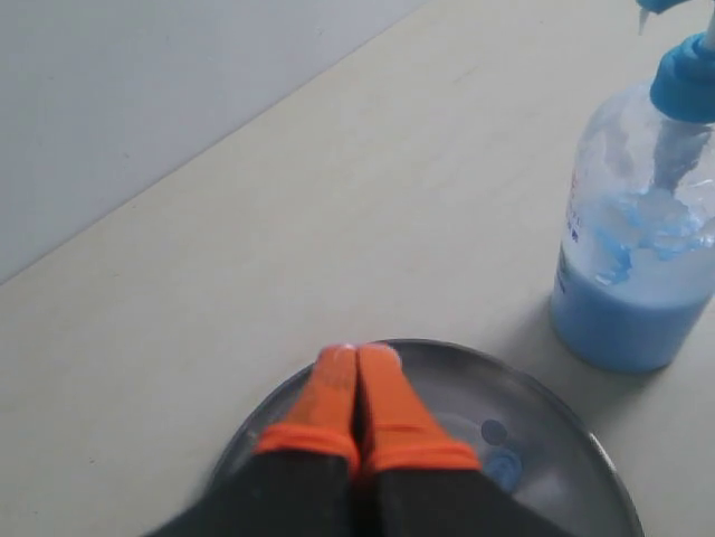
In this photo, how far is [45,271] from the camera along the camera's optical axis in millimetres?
531

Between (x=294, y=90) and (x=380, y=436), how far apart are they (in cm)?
59.1

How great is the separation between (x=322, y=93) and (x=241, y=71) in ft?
0.310

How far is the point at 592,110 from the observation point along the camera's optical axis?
522mm

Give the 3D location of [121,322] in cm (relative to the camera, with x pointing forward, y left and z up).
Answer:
(47.6, 20.1, -6.8)

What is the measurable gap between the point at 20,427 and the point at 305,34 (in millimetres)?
455

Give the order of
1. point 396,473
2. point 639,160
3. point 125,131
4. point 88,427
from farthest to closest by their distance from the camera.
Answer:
point 125,131 > point 88,427 > point 639,160 > point 396,473

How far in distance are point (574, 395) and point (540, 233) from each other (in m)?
0.137

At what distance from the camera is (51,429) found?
1.395 feet

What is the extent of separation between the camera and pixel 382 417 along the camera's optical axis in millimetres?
88

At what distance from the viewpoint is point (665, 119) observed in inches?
9.62

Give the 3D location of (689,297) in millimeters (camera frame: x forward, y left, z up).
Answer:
(292, -176, -28)

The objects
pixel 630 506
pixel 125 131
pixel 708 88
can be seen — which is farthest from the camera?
pixel 125 131

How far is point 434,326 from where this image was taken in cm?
41.6

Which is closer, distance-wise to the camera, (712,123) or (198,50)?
(712,123)

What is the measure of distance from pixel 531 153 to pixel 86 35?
1.297 ft

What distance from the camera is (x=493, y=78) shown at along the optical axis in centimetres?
57.9

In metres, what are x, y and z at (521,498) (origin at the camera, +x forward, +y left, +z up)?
(0.333, -0.099, -0.152)

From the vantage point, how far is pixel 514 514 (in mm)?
65

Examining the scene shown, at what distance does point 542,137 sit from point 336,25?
10.46 inches

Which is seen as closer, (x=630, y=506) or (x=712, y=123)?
(x=712, y=123)

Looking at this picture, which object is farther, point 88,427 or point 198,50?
point 198,50

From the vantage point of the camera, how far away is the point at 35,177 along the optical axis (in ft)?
1.628
